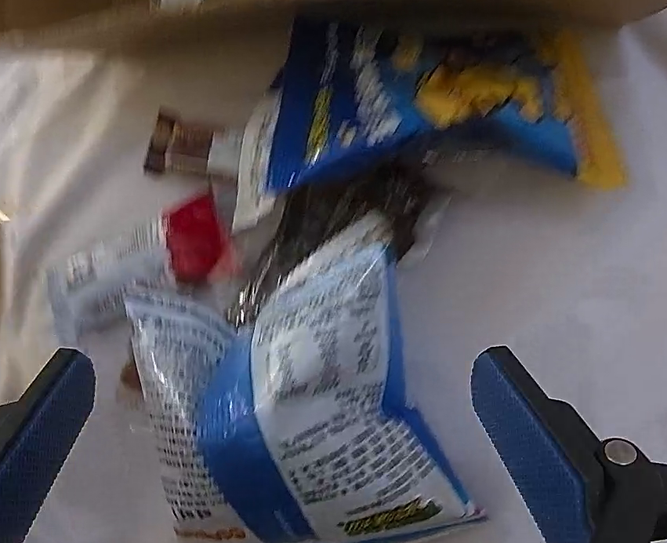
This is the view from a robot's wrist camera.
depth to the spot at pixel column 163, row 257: 0.195 m
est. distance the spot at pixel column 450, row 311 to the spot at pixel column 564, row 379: 0.048 m
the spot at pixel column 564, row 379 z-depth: 0.150 m
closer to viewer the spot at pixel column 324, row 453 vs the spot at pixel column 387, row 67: the spot at pixel column 324, row 453
